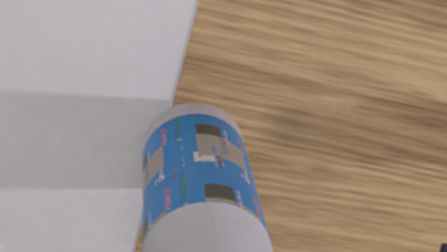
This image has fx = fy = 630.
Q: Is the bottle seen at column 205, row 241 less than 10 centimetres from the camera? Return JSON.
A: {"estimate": false}
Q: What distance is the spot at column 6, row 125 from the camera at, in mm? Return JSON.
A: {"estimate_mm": 393}
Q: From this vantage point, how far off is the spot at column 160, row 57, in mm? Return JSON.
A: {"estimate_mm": 383}
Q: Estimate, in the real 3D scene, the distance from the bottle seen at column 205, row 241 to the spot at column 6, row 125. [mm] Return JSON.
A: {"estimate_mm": 177}
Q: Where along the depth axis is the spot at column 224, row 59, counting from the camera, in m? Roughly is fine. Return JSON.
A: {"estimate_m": 0.39}
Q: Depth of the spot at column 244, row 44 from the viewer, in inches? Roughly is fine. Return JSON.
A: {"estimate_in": 15}
